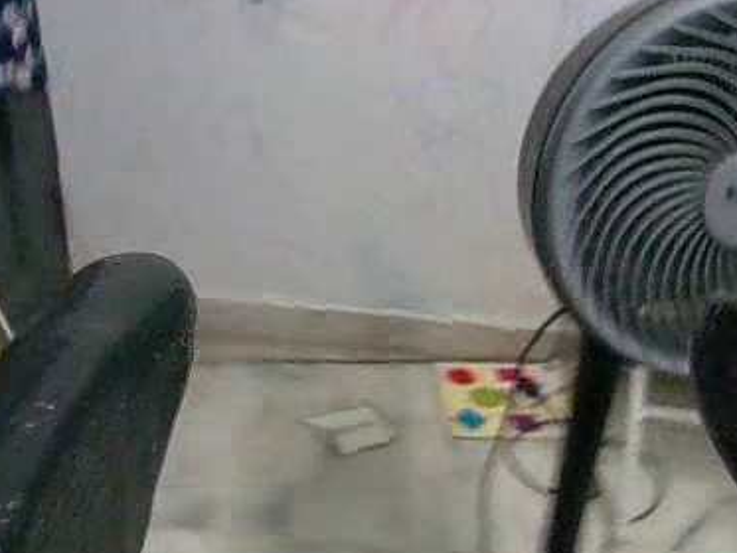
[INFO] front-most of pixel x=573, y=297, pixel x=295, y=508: Pixel x=573, y=297.
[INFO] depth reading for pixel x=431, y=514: 1.115 meters.
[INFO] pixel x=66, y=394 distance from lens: 0.067 meters.
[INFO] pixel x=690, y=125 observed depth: 0.477 meters.
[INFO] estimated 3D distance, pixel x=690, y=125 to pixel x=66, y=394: 0.475 meters.
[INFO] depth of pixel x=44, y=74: 1.071 meters.
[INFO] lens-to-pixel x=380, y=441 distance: 1.231 meters.
